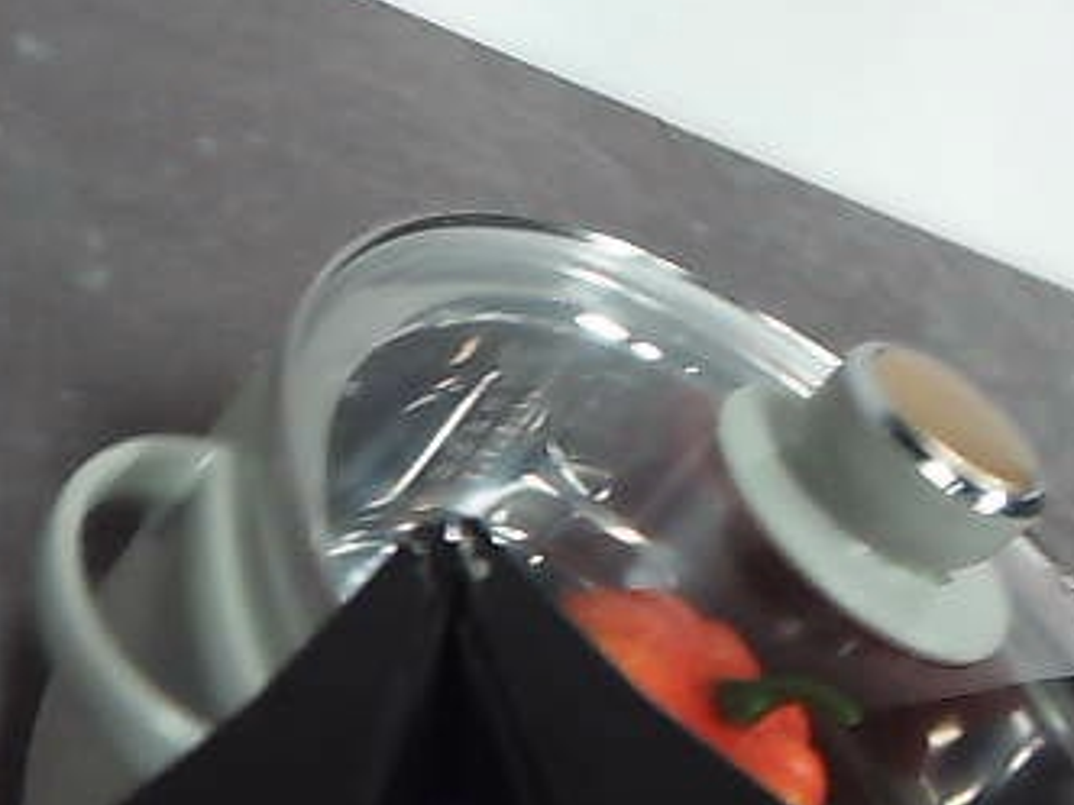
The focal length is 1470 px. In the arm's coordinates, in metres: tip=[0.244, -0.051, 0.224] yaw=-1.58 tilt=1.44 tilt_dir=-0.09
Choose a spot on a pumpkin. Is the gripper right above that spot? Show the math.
Pumpkin: pixel (700, 677)
Going straight down, the gripper lands: below the image
Offset right in the image: about 0.130 m
Offset up in the image: about 0.147 m
Image right, in the arm's axes = (cos(yaw), sin(yaw)) = (cos(-1.58), sin(-1.58)) = (-0.009, -1.000)
Image up, in the arm's axes = (-sin(yaw), cos(yaw)) = (1.000, -0.009)
Move = offset right * image right + offset up * image up = 0.130 * (-0.009, -1.000) + 0.147 * (1.000, -0.009) = (0.146, -0.131) m
Goal = tip + move = (0.244, -0.051) + (0.146, -0.131) = (0.390, -0.182) m
Length of the move = sqrt(0.146^2 + (-0.131)^2) = 0.196 m
Lined up (within 0.02 m)? 0.196 >= 0.02, so no
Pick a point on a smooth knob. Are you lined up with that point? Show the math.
Smooth knob: pixel (894, 470)
Going straight down, the gripper lands: below the image
Offset right in the image: about 0.109 m
Offset up in the image: about 0.114 m
Image right, in the arm's axes = (cos(yaw), sin(yaw)) = (cos(-1.58), sin(-1.58)) = (-0.009, -1.000)
Image up, in the arm's axes = (-sin(yaw), cos(yaw)) = (1.000, -0.009)
Move = offset right * image right + offset up * image up = 0.109 * (-0.009, -1.000) + 0.114 * (1.000, -0.009) = (0.113, -0.110) m
Goal = tip + move = (0.244, -0.051) + (0.113, -0.110) = (0.357, -0.161) m
Length of the move = sqrt(0.113^2 + (-0.110)^2) = 0.158 m
Lined up (within 0.02 m)? 0.158 >= 0.02, so no
